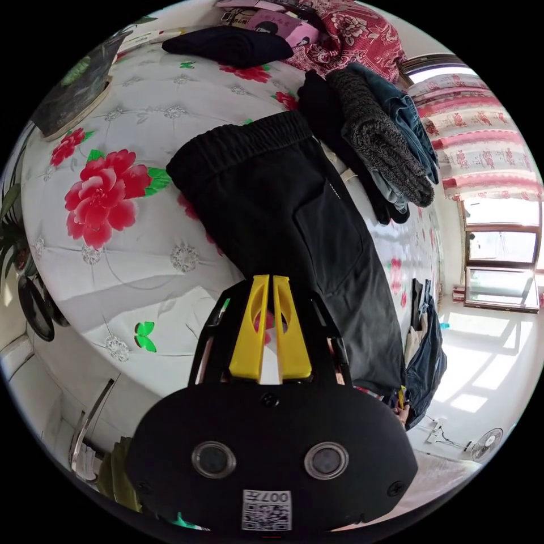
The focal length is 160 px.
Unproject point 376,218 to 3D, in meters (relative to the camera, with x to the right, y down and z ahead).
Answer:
(0.316, -0.178, 0.408)

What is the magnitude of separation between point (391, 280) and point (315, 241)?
42.3 cm

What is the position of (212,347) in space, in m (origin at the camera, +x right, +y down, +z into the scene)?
(-0.029, 0.033, 0.069)

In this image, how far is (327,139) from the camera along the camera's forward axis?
0.28 meters

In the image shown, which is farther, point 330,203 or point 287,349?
point 330,203

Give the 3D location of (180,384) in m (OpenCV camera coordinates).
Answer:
(-0.131, 0.152, 0.172)

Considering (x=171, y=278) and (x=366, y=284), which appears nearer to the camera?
(x=171, y=278)

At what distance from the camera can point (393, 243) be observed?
47.9 centimetres

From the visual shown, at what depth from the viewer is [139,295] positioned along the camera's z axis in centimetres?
15.3

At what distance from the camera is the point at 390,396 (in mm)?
598

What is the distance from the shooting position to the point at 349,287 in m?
0.30

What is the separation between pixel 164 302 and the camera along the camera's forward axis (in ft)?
0.56

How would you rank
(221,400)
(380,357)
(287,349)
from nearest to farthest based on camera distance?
(221,400), (287,349), (380,357)

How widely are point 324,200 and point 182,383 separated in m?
0.35

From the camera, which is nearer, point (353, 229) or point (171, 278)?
point (171, 278)

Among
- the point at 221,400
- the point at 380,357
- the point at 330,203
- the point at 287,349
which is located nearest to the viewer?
the point at 221,400

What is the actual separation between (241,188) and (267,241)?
7.0cm

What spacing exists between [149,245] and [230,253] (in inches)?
4.14

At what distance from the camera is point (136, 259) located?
0.15m

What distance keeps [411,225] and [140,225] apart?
41.32 inches

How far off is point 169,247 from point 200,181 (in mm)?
88

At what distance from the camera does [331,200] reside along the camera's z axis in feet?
0.83

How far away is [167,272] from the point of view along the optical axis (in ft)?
0.57
